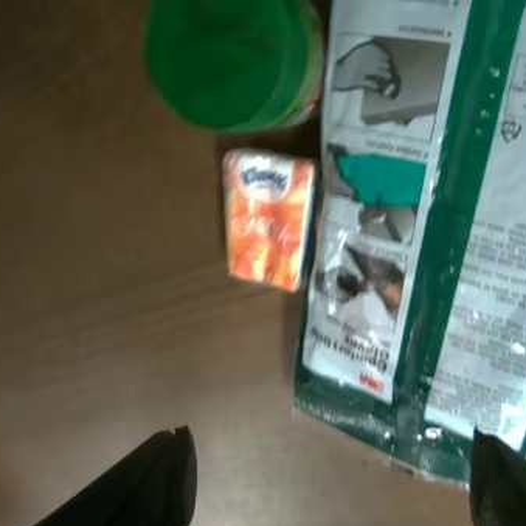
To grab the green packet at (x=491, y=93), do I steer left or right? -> Right.
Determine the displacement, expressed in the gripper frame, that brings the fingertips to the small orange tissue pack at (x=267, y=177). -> Left by 3.0 centimeters, up by 0.7 centimeters, forward by 20.0 centimeters.
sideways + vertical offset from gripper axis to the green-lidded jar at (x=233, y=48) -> Left by 3.5 centimeters, up by 7.1 centimeters.
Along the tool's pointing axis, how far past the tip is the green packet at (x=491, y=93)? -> Roughly 14.3 centimeters.
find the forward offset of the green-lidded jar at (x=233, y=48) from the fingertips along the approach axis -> Roughly 14.6 centimeters.
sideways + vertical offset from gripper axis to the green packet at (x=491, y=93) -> Right by 6.8 centimeters, up by 5.5 centimeters.
